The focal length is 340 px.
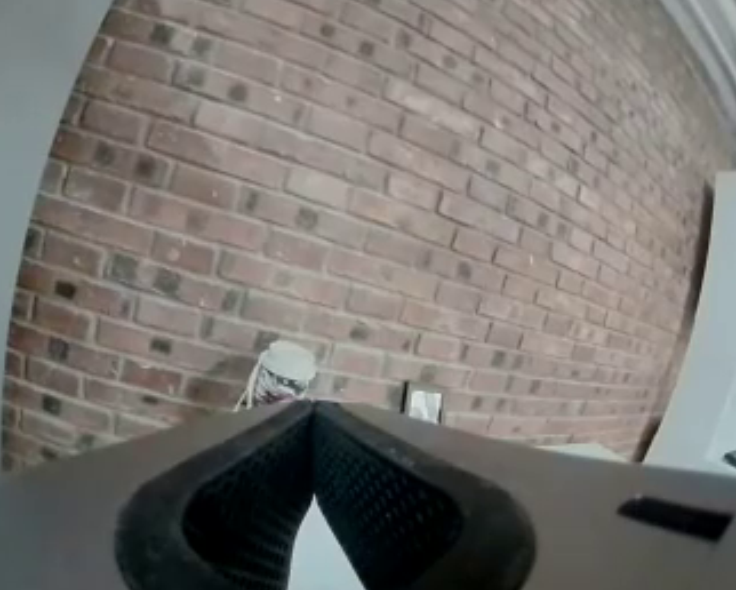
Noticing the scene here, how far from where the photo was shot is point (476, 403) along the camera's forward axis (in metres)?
0.840

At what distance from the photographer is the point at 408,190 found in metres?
0.645

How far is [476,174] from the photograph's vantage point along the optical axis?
701mm

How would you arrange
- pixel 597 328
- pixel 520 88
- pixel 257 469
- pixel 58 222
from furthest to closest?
pixel 597 328 → pixel 520 88 → pixel 58 222 → pixel 257 469

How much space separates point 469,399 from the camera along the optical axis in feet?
2.713

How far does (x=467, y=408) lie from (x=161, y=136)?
0.861 meters

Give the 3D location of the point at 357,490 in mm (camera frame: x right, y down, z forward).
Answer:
(-1, 50, 85)

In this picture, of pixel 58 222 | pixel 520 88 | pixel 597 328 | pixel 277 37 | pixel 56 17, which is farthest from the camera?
pixel 597 328

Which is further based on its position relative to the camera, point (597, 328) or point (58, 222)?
point (597, 328)

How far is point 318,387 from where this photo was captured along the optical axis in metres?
0.663

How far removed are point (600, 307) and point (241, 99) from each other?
1.091 m

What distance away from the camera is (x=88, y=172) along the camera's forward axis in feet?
1.361

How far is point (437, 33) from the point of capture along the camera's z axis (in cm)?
59.9

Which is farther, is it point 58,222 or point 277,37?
point 277,37

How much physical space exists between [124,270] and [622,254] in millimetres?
1299

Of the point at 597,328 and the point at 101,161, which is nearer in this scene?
the point at 101,161

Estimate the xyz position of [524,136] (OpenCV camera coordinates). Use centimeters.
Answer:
(37.7, -35.5, 73.7)

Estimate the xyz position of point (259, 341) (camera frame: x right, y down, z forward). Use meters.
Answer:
(-0.190, 0.087, 0.595)

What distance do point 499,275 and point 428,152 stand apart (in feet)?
1.060

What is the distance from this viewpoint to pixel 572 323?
93.3cm

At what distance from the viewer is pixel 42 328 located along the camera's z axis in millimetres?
437

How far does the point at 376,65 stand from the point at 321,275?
411mm

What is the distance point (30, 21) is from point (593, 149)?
1191mm
